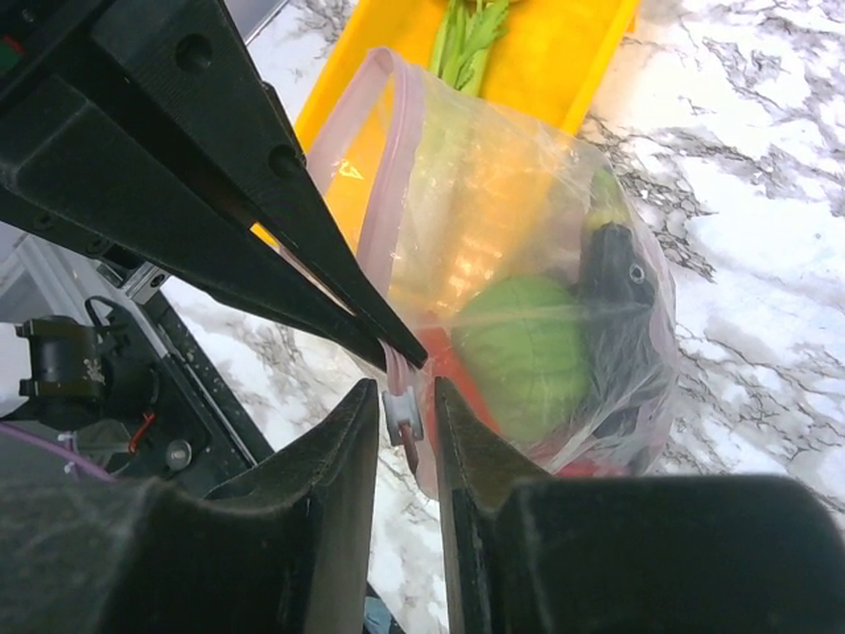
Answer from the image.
Which way is the yellow tray located at (547, 66) from the fingertips, left or right, and how far?
right 12.3 cm
How far forward along the tool axis does the yellow tray located at (547, 66) sit relative to the gripper's fingertips?
41.2 cm
